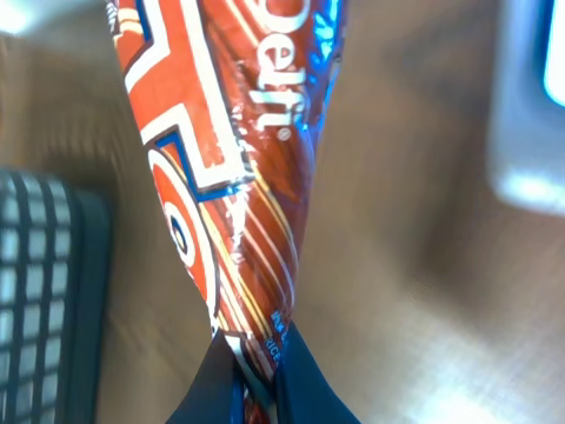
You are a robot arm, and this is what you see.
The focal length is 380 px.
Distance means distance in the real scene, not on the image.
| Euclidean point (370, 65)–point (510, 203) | 10.1 centimetres. |
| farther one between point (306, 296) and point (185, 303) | Point (185, 303). |
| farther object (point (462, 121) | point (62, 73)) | Point (62, 73). |
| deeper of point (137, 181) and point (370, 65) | Point (137, 181). |
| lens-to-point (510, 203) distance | 17.5 centimetres. |
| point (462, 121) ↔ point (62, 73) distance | 48.2 centimetres. |
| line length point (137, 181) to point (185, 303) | 12.9 centimetres. |
